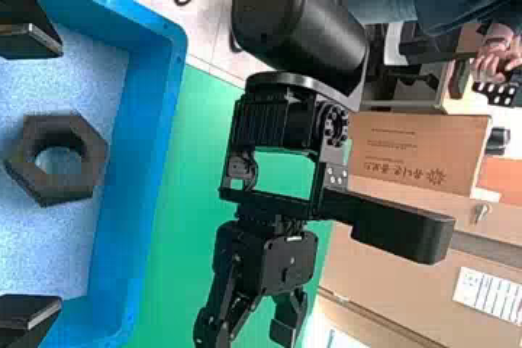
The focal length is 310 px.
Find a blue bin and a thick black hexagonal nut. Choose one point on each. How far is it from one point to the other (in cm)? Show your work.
Blue bin: pixel (121, 25), depth ≈ 32.8 cm
Thick black hexagonal nut: pixel (55, 131), depth ≈ 32.3 cm
Offset in the image plane ≈ 13.0 cm
Depth offset = 32.8 - 32.3 = 0.5 cm
Total distance = sqrt(offset in the image plane^2 + depth offset^2) = sqrt(13.0^2 + 0.5^2) = 13.0 cm
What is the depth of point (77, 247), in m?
0.407
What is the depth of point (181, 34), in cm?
35.0
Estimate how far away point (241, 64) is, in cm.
173.6
